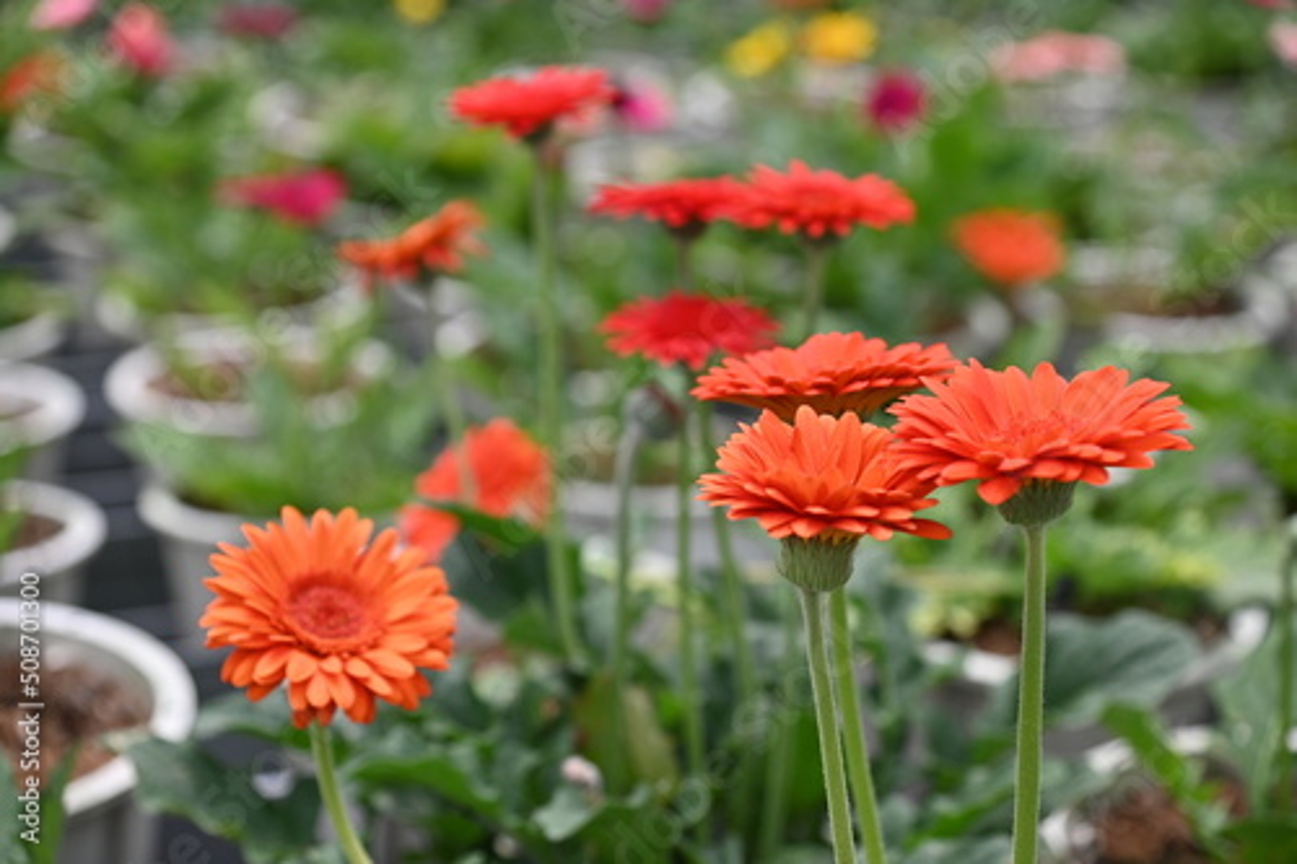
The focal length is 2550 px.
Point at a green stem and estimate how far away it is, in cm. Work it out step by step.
Location: (553, 411)
Endpoints: (538, 151), (569, 660)
Size in the image = sqrt((569 - 538)^2 + (660 - 151)^2) = 510 px
True size ≈ 21.3 cm
Depth = focal length * true size / size in the image = 2550 * 21.3 / 510 = 106.5 cm
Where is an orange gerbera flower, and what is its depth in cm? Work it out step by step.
Location: (1033, 426)
Endpoints: (898, 434), (1184, 419)
Size in the image = sqrt((1184 - 898)^2 + (434 - 419)^2) = 286 px
True size ≈ 8.4 cm
Depth = focal length * true size / size in the image = 2550 * 8.4 / 286 = 74.9 cm
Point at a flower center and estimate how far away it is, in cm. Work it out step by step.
Location: (328, 611)
Endpoints: (289, 603), (367, 621)
Size in the image = sqrt((367 - 289)^2 + (621 - 603)^2) = 80 px
True size ≈ 2.6 cm
Depth = focal length * true size / size in the image = 2550 * 2.6 / 80 = 82.9 cm
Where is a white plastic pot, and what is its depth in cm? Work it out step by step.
Location: (216, 416)
Endpoints: (105, 390), (390, 361)
Size in the image = sqrt((390 - 105)^2 + (390 - 361)^2) = 286 px
True size ≈ 19.3 cm
Depth = focal length * true size / size in the image = 2550 * 19.3 / 286 = 172.1 cm
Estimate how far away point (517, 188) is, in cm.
209.2
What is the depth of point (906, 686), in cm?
110.4
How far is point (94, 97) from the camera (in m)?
1.992
